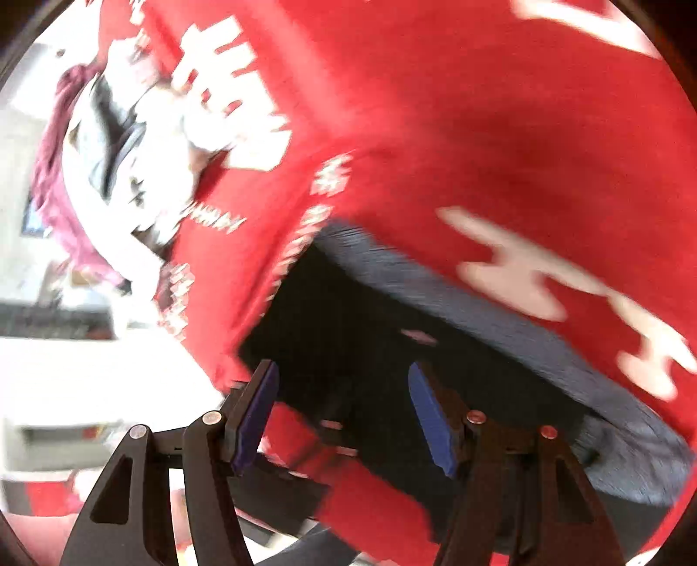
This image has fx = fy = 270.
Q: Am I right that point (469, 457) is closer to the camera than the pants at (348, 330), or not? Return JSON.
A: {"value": true}
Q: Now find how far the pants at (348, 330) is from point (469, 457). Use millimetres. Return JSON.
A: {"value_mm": 204}
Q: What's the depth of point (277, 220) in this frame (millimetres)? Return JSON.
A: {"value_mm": 386}
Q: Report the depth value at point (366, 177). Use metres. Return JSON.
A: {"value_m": 0.315}
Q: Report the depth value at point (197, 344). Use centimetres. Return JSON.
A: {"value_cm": 45.4}
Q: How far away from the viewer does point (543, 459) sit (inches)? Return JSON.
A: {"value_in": 2.0}
